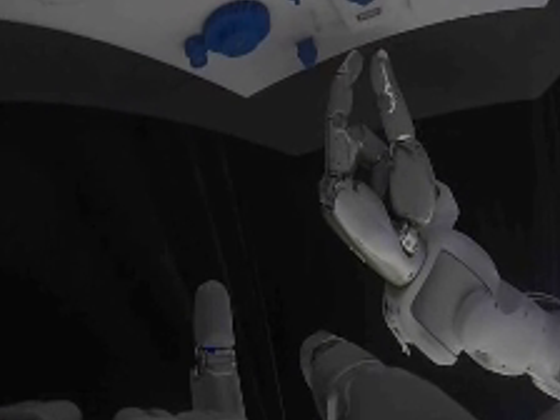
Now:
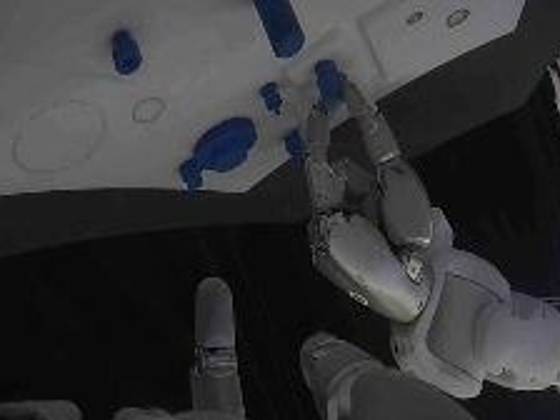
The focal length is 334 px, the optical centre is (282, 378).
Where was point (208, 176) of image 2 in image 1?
[213, 58]
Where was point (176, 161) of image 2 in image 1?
[182, 32]
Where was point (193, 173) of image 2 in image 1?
[198, 51]
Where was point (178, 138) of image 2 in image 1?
[190, 5]
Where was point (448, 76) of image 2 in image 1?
[472, 33]
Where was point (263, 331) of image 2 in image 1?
[244, 257]
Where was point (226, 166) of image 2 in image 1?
[233, 50]
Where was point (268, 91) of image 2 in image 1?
out of view
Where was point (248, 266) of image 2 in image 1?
[237, 188]
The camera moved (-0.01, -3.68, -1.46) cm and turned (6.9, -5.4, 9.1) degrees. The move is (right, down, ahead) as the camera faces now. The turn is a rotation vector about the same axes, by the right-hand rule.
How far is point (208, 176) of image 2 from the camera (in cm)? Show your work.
Match in image 1: (213, 58)
Lens distortion: too large to triangulate
Depth ~ 35.2 cm
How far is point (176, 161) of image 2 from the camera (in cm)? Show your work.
Match in image 1: (182, 32)
Lens distortion: too large to triangulate
Depth ~ 28.1 cm
